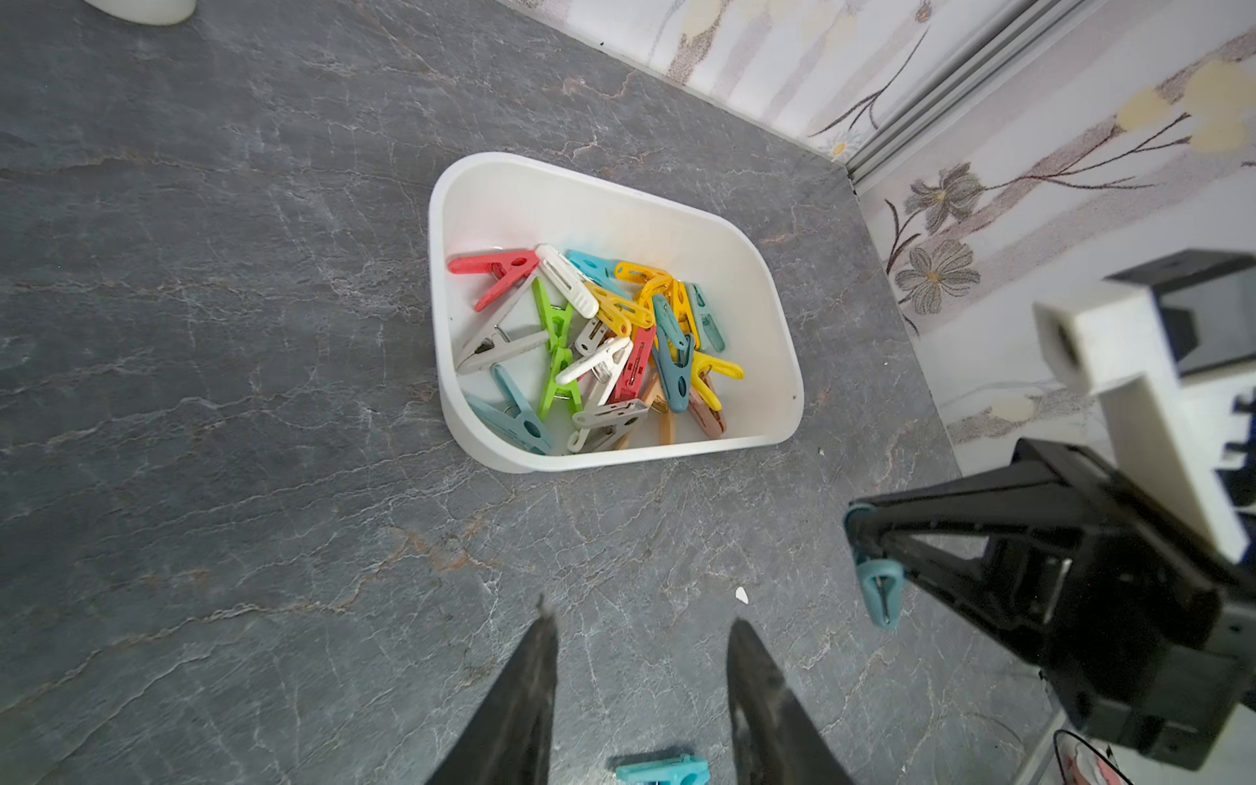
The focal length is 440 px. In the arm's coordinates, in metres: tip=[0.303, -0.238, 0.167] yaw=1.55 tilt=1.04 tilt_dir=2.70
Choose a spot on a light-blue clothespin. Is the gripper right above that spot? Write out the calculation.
Light-blue clothespin: pixel (521, 426)
Spot straight below the gripper: (459, 621)
Gap right in the picture: about 0.015 m
Gap up in the picture: about 0.091 m
Picture right, in the arm's axes = (cos(yaw), sin(yaw)) = (cos(1.55), sin(1.55)) = (0.021, 1.000)
Picture up, in the arm's axes = (-sin(yaw), cos(yaw)) = (-1.000, 0.021)
Move = gap right * picture right + gap up * picture up = 0.015 * (0.021, 1.000) + 0.091 * (-1.000, 0.021) = (-0.091, 0.017) m
New position = tip + move = (0.303, -0.238) + (-0.091, 0.017) = (0.212, -0.221) m
Length of the move = sqrt((-0.091)^2 + 0.017^2) = 0.093 m
Lined up (within 0.02 m)? 0.093 >= 0.02, so no
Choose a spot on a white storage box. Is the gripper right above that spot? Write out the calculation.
White storage box: pixel (507, 203)
Spot straight below the gripper: (459, 621)
Gap right in the picture: about -0.016 m (measured in the arm's xy plane; from this camera angle, the point appears right of the landing spot)
Gap up in the picture: about 0.207 m
Picture right, in the arm's axes = (cos(yaw), sin(yaw)) = (cos(1.55), sin(1.55)) = (0.021, 1.000)
Picture up, in the arm's axes = (-sin(yaw), cos(yaw)) = (-1.000, 0.021)
Move = gap right * picture right + gap up * picture up = -0.016 * (0.021, 1.000) + 0.207 * (-1.000, 0.021) = (-0.207, -0.012) m
New position = tip + move = (0.303, -0.238) + (-0.207, -0.012) = (0.096, -0.250) m
Length of the move = sqrt((-0.207)^2 + (-0.012)^2) = 0.207 m
Lined up (within 0.02 m)? 0.207 >= 0.02, so no
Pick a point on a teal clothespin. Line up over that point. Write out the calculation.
Teal clothespin: pixel (708, 331)
Spot straight below the gripper: (459, 621)
Gap right in the picture: about 0.166 m
Gap up in the picture: about 0.201 m
Picture right, in the arm's axes = (cos(yaw), sin(yaw)) = (cos(1.55), sin(1.55)) = (0.021, 1.000)
Picture up, in the arm's axes = (-sin(yaw), cos(yaw)) = (-1.000, 0.021)
Move = gap right * picture right + gap up * picture up = 0.166 * (0.021, 1.000) + 0.201 * (-1.000, 0.021) = (-0.198, 0.170) m
New position = tip + move = (0.303, -0.238) + (-0.198, 0.170) = (0.105, -0.068) m
Length of the move = sqrt((-0.198)^2 + 0.170^2) = 0.261 m
Already lined up (within 0.02 m)? 0.261 >= 0.02, so no
